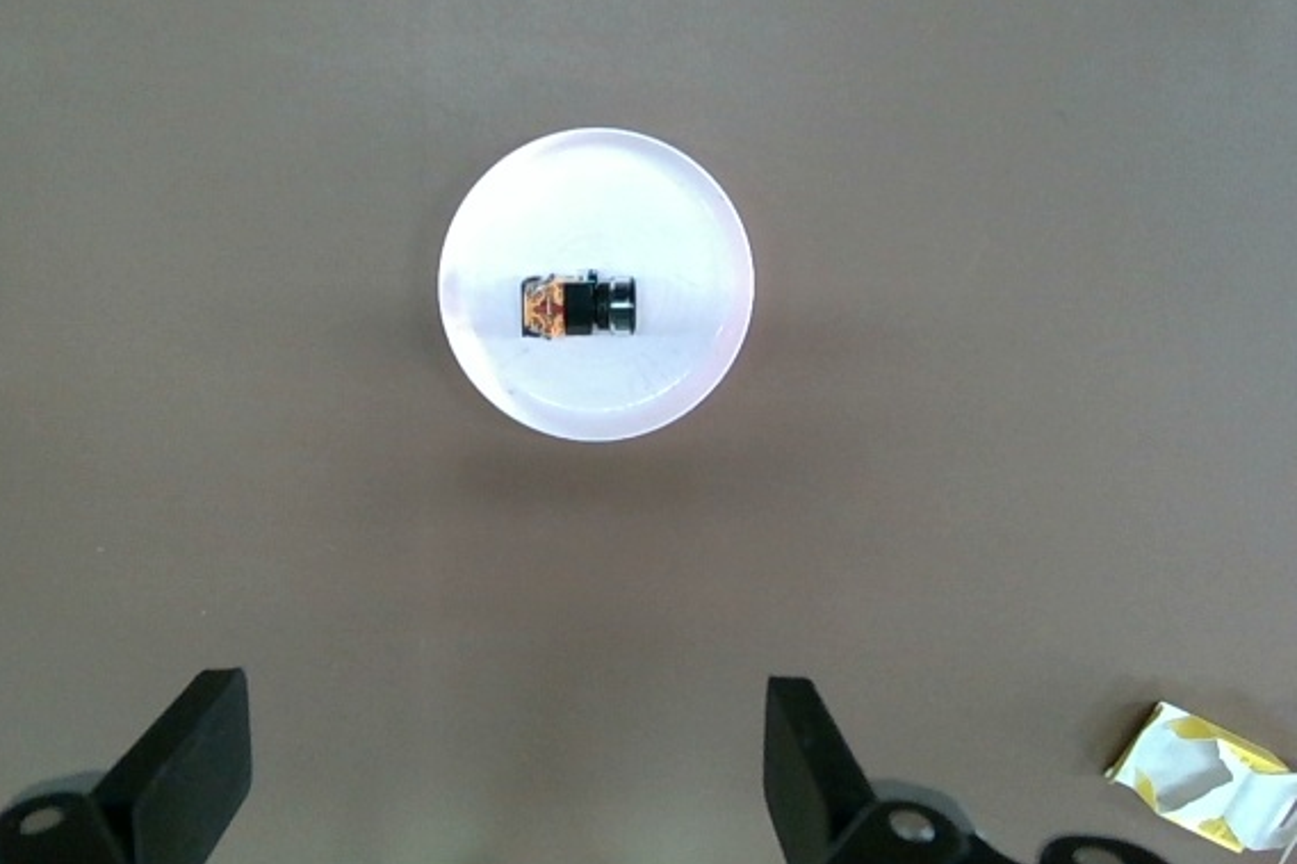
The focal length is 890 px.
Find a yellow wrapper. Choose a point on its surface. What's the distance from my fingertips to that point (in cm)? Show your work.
Where the fingertips would meet: pixel (515, 698), depth ≈ 16.4 cm
Yellow wrapper: pixel (1202, 778), depth ≈ 59.4 cm
Ahead = object depth - fingertip depth = 59.4 - 16.4 = 43.0 cm
Right of the fingertips ≈ 43.9 cm
Down from the fingertips ≈ 21.3 cm
Distance = sqrt(ahead^2 + right^2 + down^2) = sqrt(43.0^2 + 43.9^2 + 21.3^2) = 65.0 cm
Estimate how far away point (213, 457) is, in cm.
55.9
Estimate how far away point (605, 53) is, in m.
0.499
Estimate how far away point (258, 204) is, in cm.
52.0
